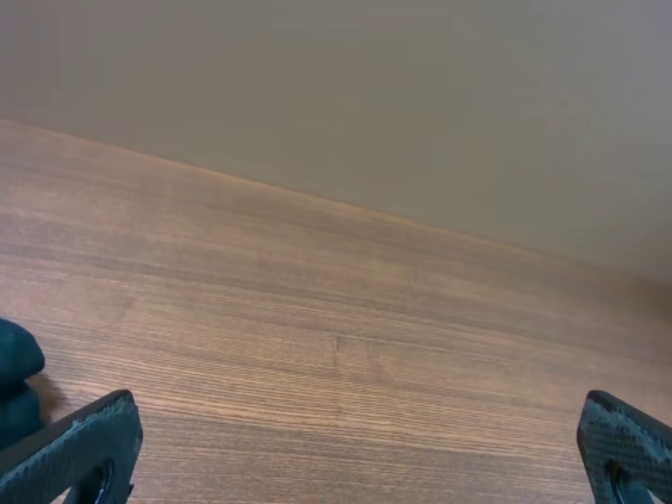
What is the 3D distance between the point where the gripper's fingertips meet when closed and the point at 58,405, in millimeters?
245

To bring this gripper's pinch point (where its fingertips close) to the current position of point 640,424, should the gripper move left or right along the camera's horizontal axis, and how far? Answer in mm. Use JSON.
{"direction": "right", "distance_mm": 47}

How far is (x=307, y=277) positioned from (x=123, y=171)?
0.254 m

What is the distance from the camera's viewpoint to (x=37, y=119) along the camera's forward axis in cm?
55.5

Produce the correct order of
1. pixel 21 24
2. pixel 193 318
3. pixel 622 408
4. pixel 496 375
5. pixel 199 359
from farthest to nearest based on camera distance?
pixel 21 24, pixel 496 375, pixel 193 318, pixel 199 359, pixel 622 408

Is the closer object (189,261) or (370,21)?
(189,261)

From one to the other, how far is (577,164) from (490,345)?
32.9 centimetres

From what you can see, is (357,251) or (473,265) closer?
(357,251)

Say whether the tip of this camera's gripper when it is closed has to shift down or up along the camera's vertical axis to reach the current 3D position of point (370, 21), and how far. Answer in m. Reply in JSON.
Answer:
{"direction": "up", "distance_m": 0.293}

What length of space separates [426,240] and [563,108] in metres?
0.245

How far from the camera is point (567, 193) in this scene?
0.639 meters

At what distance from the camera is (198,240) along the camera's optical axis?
45.6 centimetres

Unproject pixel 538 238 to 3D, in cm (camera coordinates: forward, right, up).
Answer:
(67.8, 31.1, 2.0)

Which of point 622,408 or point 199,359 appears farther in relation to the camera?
point 199,359

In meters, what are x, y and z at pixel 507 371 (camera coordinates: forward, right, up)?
(0.414, 0.160, -0.112)

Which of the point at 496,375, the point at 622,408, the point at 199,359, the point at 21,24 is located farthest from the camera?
the point at 21,24

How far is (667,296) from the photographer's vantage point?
2.293 feet

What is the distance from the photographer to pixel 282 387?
1.069 feet

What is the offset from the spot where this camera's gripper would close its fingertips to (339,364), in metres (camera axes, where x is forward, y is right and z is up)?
(0.267, -0.002, -0.056)

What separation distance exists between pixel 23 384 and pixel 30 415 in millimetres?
17

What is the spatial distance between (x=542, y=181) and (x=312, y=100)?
1.111ft

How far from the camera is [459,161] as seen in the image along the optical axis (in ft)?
1.984

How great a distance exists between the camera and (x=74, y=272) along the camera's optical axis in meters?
0.368

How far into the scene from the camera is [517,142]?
593mm

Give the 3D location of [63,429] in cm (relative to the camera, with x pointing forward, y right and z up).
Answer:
(7.7, -4.5, -2.9)

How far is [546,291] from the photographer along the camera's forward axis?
0.584 m

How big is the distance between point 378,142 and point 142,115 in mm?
289
